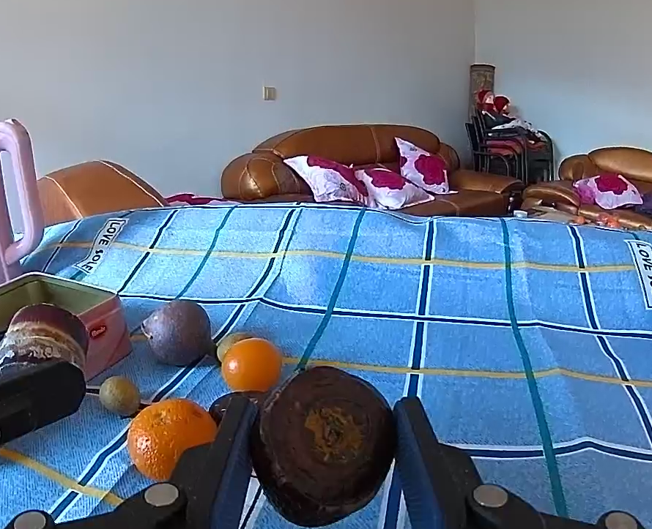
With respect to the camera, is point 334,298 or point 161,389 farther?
point 334,298

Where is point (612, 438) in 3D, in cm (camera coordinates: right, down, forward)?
(16.2, 9.5, 20.1)

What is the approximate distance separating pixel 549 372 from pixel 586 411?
4.8 cm

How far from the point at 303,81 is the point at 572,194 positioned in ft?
6.901

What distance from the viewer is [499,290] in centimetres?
38.9

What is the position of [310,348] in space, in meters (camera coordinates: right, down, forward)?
(-0.012, 0.062, 0.326)

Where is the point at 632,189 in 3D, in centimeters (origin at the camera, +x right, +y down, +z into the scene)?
(224.4, -58.9, 271.6)

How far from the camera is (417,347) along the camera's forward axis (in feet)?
1.050

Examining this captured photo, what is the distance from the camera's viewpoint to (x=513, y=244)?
41.7 centimetres

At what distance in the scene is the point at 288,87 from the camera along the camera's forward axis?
2888 mm

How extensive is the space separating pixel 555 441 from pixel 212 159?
267.2cm

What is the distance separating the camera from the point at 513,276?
0.396m

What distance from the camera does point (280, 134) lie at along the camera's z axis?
2.897 meters

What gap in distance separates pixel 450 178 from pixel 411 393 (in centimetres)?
331.4

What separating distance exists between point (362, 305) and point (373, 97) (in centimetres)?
330.5

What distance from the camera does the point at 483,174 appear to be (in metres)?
3.484

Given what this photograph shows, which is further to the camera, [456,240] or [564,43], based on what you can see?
[564,43]

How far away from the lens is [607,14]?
3.055 metres

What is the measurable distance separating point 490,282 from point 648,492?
256 mm

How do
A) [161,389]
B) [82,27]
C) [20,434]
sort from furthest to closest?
[82,27]
[161,389]
[20,434]

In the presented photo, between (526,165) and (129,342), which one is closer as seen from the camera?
(129,342)

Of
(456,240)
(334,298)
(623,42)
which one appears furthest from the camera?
(623,42)

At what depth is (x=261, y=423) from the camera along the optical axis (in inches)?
4.11
